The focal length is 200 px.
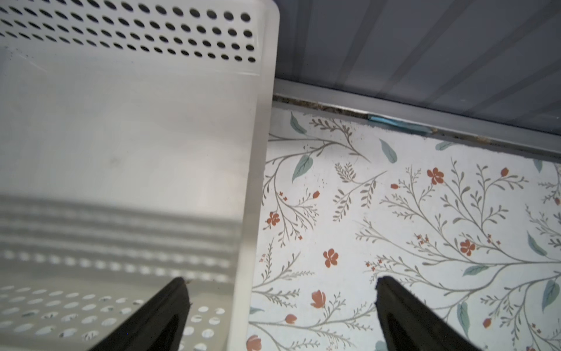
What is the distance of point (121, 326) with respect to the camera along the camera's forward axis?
0.066 metres

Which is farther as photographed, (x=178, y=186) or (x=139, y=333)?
(x=178, y=186)

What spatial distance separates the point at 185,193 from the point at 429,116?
30.6 centimetres

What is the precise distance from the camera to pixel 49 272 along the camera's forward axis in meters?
0.197

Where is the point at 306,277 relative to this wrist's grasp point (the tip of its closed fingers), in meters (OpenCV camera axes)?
(0.027, 0.048, 0.106)

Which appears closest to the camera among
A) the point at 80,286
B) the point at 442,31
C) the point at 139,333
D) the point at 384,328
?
the point at 139,333

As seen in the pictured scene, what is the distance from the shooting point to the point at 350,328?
7.63 inches

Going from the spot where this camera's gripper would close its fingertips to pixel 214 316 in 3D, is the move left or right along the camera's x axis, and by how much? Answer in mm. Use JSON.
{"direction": "left", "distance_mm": 55}

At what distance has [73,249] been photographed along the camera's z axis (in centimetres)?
20.1

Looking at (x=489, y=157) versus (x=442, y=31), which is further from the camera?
(x=489, y=157)

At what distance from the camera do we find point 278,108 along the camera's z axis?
22.8 cm

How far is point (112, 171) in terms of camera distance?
214 millimetres

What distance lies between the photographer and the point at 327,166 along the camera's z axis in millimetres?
219

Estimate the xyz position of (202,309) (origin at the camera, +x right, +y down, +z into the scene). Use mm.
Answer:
(-67, 110, 171)

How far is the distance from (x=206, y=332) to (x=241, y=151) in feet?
0.499

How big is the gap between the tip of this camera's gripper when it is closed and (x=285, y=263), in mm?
113

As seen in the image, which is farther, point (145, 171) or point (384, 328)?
point (145, 171)

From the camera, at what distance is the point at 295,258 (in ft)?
0.669

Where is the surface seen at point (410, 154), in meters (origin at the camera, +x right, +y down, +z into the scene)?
(0.149, -0.022, 0.223)

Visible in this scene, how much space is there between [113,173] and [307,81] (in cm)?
24.7

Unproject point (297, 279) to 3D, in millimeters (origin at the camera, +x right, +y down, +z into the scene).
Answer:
(18, 100, 201)

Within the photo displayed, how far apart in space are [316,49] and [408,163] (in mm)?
154

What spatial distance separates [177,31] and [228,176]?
14.0cm

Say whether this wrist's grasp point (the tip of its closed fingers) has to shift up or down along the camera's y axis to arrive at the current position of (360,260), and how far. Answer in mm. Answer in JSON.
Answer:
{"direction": "down", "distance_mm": 32}

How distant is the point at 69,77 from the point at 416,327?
36.6 centimetres

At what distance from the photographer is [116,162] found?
0.705 ft

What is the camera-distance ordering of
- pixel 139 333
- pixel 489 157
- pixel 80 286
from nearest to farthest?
pixel 139 333 < pixel 80 286 < pixel 489 157
